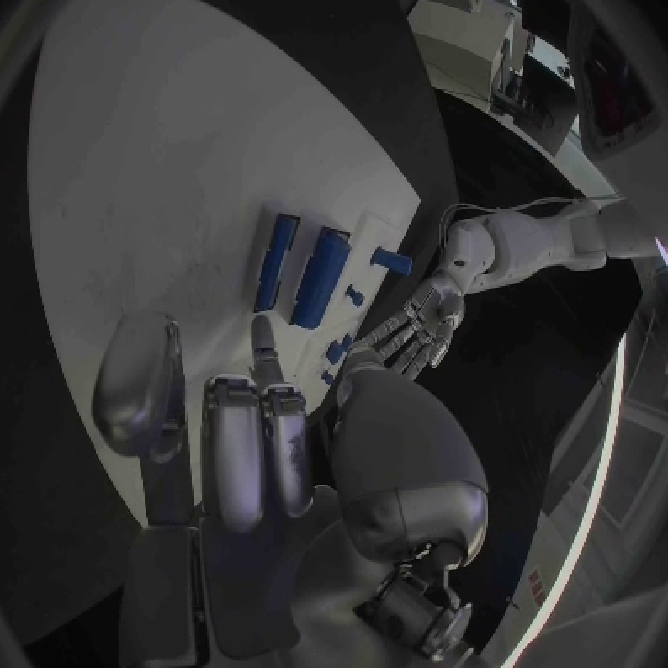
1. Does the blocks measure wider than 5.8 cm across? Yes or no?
No.
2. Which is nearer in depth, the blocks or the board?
The board.
